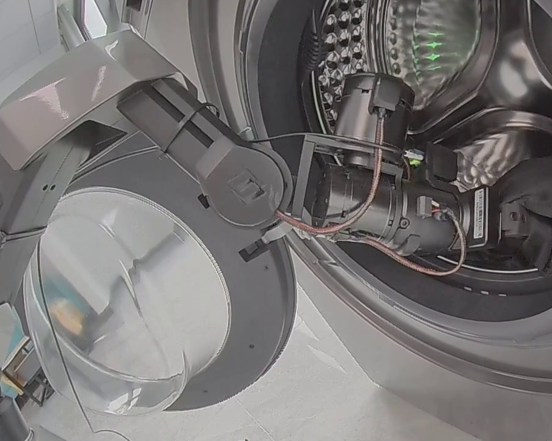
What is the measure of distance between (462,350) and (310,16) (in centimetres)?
33.9

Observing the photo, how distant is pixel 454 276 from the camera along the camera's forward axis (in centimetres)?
29.6

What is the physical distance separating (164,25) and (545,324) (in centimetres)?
44.1

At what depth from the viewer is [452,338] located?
10.58 inches

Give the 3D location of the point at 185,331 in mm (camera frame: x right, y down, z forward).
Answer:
(-125, 141, 416)

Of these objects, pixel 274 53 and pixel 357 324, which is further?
pixel 357 324

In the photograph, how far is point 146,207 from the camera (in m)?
0.37

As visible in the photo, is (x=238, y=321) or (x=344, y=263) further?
(x=238, y=321)

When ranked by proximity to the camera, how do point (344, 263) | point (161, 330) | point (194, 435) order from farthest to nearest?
point (194, 435), point (161, 330), point (344, 263)

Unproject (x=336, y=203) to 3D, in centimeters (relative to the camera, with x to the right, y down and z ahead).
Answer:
(4.5, -1.4, 24.1)

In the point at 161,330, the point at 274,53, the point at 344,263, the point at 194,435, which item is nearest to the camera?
the point at 274,53

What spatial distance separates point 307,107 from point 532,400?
375mm

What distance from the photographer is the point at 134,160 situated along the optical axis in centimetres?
35.8

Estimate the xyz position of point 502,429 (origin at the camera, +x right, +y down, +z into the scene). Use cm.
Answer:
(26.2, 25.4, 26.3)

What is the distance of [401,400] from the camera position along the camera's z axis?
473mm

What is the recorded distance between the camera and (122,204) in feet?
1.23

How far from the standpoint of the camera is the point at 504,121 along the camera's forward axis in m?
0.36

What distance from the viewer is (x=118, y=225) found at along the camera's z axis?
380 millimetres

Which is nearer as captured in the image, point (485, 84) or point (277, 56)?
point (277, 56)

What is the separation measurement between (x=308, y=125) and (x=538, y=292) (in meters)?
0.28

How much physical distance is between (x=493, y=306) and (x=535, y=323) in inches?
2.66

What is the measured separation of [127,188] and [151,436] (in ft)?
2.40

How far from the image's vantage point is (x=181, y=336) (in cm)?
41.7
